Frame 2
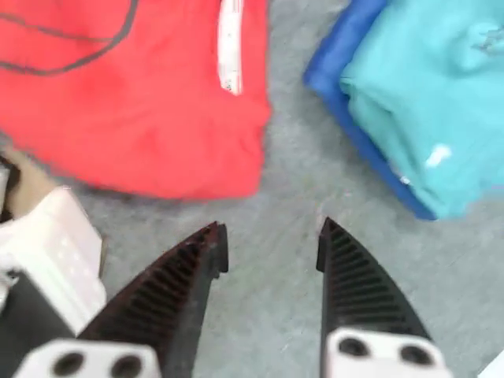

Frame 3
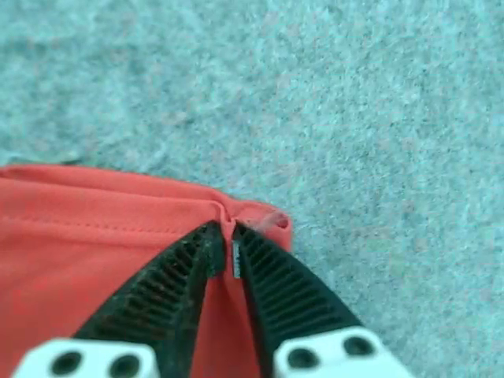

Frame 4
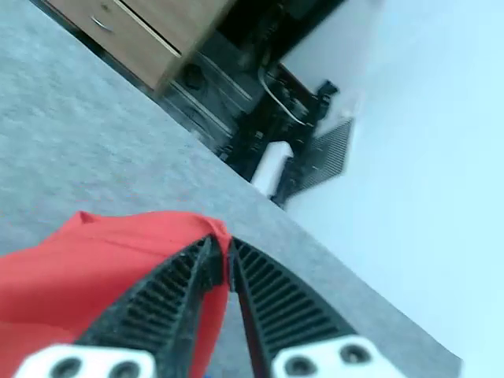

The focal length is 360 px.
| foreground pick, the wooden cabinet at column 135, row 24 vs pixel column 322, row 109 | The wooden cabinet at column 135, row 24 |
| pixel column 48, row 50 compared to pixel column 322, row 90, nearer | Pixel column 48, row 50 |
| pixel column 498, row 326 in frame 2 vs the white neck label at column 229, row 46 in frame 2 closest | The white neck label at column 229, row 46 in frame 2 |
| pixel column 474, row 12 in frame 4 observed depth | 89.8cm |
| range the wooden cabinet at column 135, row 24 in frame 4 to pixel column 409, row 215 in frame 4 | 84.8cm |
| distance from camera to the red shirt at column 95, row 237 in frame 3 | 11.9cm |
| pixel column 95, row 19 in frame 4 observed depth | 99.5cm |
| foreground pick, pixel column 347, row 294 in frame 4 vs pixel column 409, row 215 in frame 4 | Pixel column 347, row 294 in frame 4 |
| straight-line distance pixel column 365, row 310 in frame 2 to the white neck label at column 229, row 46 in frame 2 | 17.6cm |
